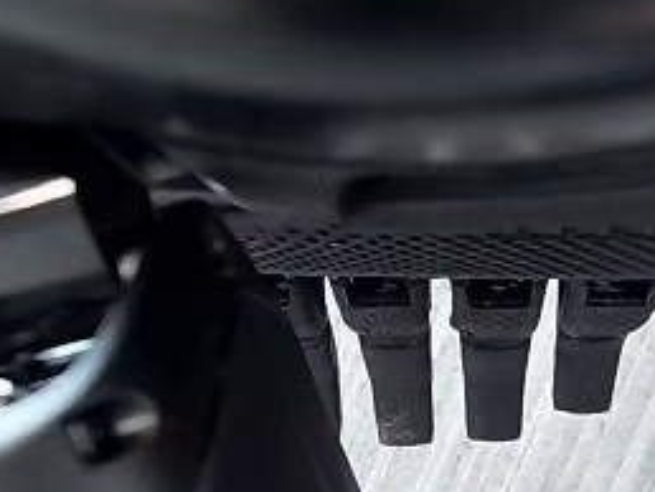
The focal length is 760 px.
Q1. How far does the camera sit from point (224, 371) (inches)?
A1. 2.3 inches

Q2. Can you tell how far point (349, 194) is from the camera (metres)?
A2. 0.065 metres

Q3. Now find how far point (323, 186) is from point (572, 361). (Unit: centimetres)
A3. 10.4 centimetres

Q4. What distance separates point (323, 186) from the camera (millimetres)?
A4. 63 millimetres

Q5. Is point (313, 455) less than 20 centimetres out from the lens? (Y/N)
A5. Y

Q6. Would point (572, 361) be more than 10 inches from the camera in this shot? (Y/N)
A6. N

